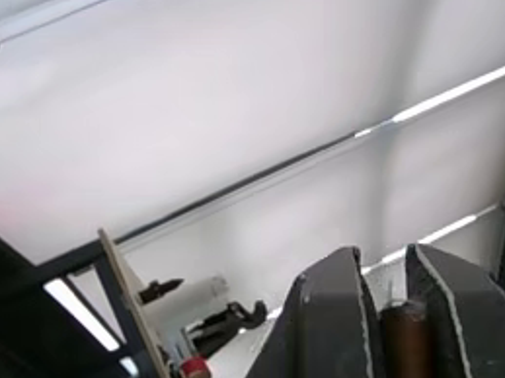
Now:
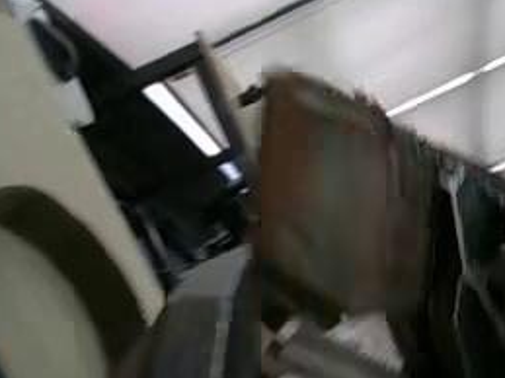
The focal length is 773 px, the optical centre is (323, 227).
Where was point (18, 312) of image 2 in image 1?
out of view
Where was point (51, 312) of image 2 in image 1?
out of view
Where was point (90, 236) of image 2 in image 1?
out of view
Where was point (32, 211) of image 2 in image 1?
out of view
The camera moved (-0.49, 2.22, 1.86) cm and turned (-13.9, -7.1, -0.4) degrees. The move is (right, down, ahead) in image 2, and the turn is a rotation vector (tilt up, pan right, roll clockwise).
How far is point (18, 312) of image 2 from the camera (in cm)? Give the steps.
Match in image 1: out of view, so can't triangulate
Depth ≈ 36.5 cm
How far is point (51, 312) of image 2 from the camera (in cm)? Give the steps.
Match in image 1: out of view, so can't triangulate
Depth ≈ 39.8 cm
